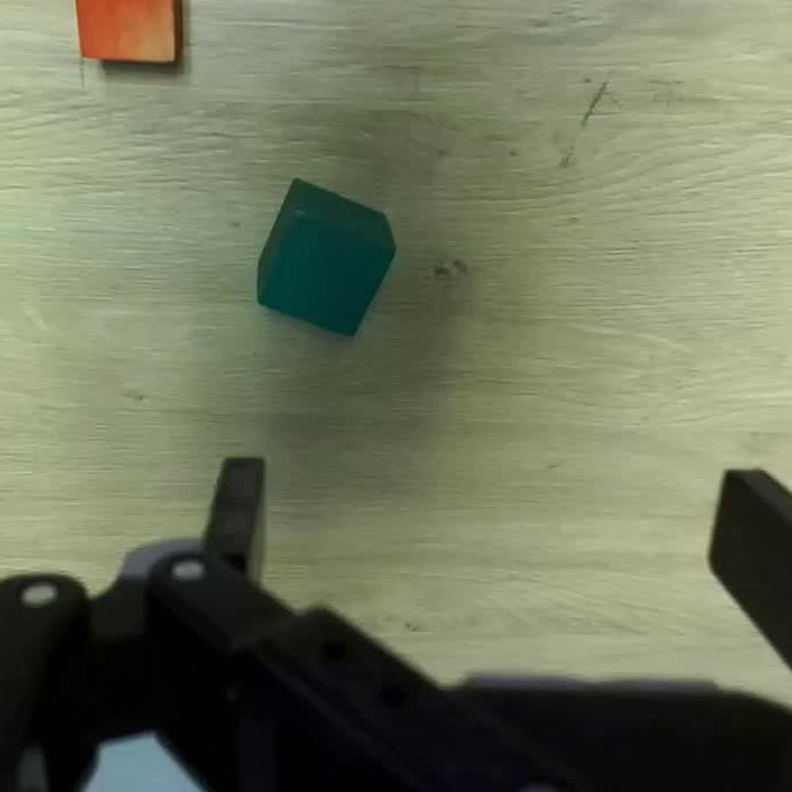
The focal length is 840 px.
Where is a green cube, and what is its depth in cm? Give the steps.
Location: (326, 257)
Edge pixels: (301, 319), (350, 200)
Size in the image = √((350 − 301)² + (319 − 200)²) = 129 px
Physical size ≈ 6.3 cm
Depth = focal length × physical size ÷ size in the image = 840 × 6.3 ÷ 129 = 41.0 cm
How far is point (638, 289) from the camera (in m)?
0.45
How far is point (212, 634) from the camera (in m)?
0.10
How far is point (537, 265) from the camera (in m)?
0.44
